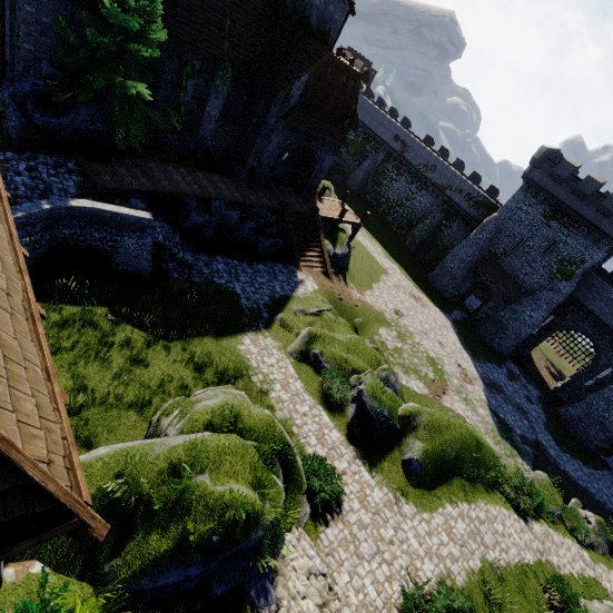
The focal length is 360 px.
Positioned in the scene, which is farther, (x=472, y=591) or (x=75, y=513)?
(x=472, y=591)

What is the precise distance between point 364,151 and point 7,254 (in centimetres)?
5380

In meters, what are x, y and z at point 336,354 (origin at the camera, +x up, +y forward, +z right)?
(-2.47, 18.16, 1.56)

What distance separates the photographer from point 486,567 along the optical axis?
13.1 metres

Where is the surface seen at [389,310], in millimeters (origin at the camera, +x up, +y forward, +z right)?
(-413, 30807, 7318)

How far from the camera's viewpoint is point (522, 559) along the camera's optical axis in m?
14.4

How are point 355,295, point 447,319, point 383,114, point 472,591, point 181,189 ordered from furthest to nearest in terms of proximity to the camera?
point 383,114
point 447,319
point 355,295
point 181,189
point 472,591

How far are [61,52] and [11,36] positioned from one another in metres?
3.72

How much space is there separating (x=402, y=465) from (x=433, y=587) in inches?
171

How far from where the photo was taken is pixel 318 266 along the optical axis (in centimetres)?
2623

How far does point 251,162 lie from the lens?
2438cm

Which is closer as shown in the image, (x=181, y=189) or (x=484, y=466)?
(x=484, y=466)

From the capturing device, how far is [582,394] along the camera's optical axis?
35208 mm

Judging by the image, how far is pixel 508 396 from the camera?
102 ft

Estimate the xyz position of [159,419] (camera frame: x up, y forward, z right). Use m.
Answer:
(-3.39, 10.71, -4.36)

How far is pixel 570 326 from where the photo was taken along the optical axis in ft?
117

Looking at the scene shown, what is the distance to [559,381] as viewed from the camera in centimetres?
4108

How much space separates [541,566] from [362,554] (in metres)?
9.64

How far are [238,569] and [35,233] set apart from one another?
1295 centimetres

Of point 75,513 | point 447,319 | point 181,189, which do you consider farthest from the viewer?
point 447,319

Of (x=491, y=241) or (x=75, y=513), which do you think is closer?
(x=75, y=513)

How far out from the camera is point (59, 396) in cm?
380

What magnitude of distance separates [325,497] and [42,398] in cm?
1038
